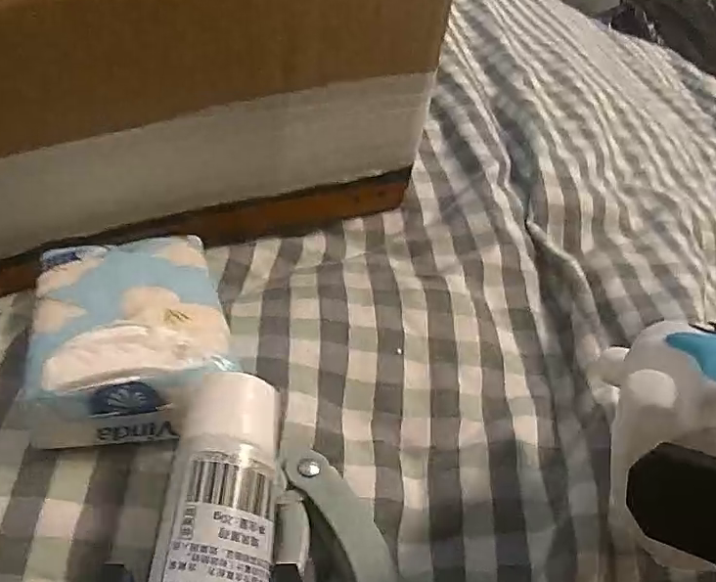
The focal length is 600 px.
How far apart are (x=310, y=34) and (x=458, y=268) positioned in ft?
0.32

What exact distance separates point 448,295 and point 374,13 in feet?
0.32

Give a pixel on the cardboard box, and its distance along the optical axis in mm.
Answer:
(180, 84), 168 mm

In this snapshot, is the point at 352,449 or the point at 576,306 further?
the point at 576,306

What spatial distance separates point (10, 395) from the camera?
0.447 ft

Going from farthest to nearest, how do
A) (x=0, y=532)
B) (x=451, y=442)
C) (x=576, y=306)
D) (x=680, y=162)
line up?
(x=680, y=162) → (x=576, y=306) → (x=451, y=442) → (x=0, y=532)

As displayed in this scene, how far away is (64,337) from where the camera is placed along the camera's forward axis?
0.13 meters

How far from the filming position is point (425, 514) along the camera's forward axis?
0.494 ft

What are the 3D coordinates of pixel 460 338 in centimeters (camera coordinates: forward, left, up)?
(19.7, -3.4, -1.5)

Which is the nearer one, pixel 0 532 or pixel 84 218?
pixel 0 532

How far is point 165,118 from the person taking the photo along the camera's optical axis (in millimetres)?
173

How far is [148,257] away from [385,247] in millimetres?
105

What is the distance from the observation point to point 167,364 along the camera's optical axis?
0.13m

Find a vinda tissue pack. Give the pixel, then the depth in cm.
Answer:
(126, 348), 12.8 cm

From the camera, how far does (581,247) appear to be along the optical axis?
26.3cm

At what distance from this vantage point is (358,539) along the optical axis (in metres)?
0.13

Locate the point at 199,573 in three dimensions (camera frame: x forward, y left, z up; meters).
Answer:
(0.094, 0.027, -0.049)

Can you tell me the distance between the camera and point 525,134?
0.31 meters

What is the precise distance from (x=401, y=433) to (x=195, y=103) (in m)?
0.12
